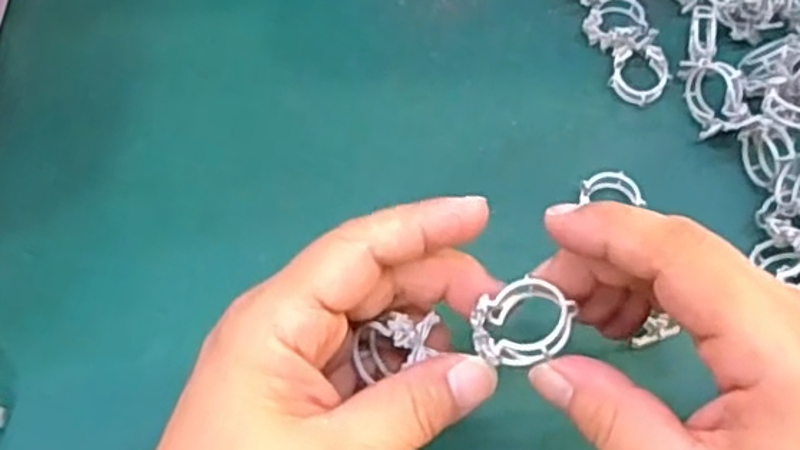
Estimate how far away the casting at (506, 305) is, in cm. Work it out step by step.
Endpoints: (469, 318), (576, 317)
Physical span ≈ 3.2 cm
Span in the image = √((576 - 469)² + (318 - 317)²) = 107 px
Focal length ≈ 840 px
Distance from the camera = focal length × physical span / span in the image = 840 × 3.2 / 107 = 25.1 cm
